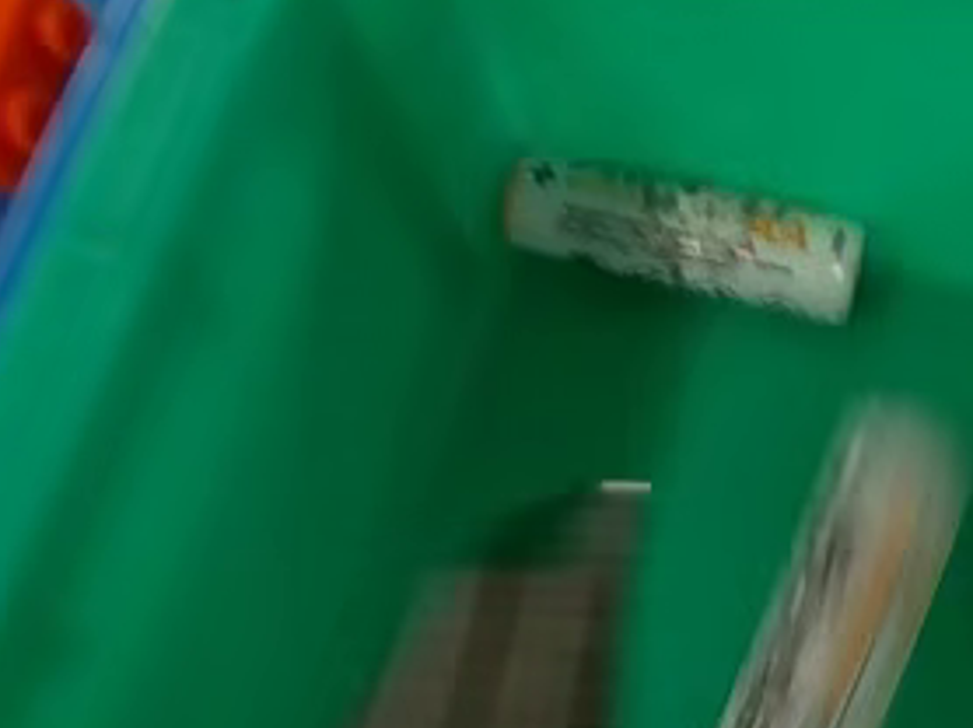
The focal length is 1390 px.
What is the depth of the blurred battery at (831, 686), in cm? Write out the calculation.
True size ≈ 1.8 cm
Endpoints: (750, 652), (885, 709)
Size in the image = √((885 − 750)² + (709 − 652)²) = 147 px
Depth = focal length × true size / size in the image = 1390 × 1.8 / 147 = 17.0 cm
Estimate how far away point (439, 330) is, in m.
0.195
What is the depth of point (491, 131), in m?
0.197
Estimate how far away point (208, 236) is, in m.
0.138
